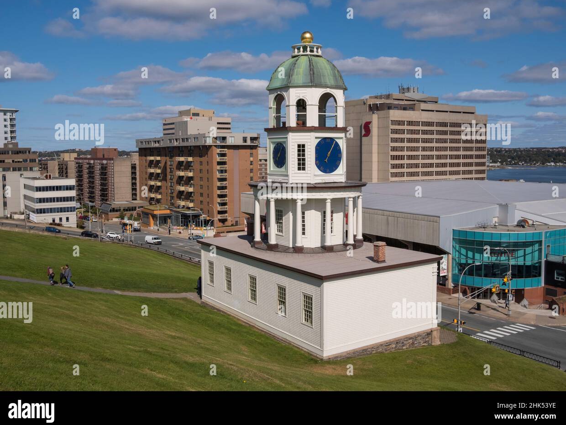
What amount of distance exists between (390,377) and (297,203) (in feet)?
48.1

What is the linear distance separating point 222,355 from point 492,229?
171 ft

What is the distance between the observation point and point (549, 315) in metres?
60.2

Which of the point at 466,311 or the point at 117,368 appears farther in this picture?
the point at 466,311

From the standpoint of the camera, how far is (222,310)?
136 feet

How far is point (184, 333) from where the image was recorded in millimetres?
32570

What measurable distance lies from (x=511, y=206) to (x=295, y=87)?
45.9 m

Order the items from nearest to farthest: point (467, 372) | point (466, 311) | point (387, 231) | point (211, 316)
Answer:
point (467, 372) < point (211, 316) < point (466, 311) < point (387, 231)

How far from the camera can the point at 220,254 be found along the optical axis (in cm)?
4195

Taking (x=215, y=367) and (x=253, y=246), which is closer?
(x=215, y=367)

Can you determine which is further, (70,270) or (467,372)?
(70,270)

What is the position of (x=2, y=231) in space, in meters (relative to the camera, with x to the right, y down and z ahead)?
(-37.97, 2.56, 70.12)

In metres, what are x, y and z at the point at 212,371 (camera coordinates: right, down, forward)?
(-3.15, 7.06, 22.95)

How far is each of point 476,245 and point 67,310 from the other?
2082 inches

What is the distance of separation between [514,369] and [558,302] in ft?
114

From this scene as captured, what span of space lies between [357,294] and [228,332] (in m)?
9.60

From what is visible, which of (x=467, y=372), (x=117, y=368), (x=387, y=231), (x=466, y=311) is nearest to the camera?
(x=117, y=368)

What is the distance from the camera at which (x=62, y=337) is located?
2380 centimetres

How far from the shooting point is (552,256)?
68.2 m

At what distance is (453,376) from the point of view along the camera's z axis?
30.5 meters

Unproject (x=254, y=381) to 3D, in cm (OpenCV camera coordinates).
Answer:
(-126, 744, 2281)

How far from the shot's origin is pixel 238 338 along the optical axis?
34.3 metres

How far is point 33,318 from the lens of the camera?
26.7 metres
